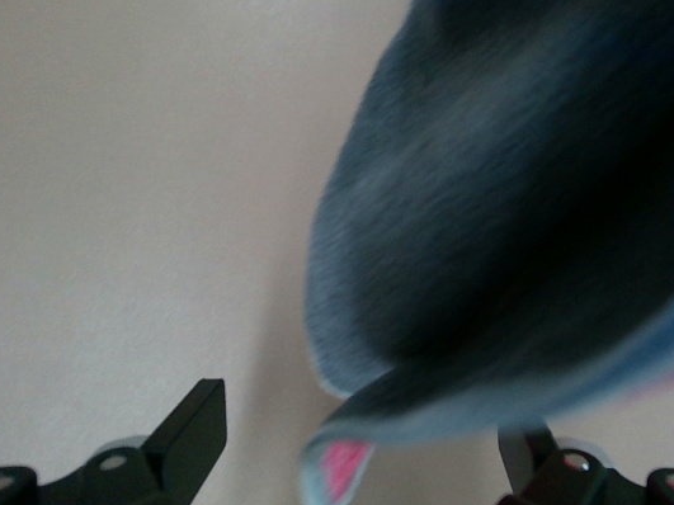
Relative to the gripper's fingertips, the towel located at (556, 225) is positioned 1.7 in right, 2.5 in up and 2.4 in back.
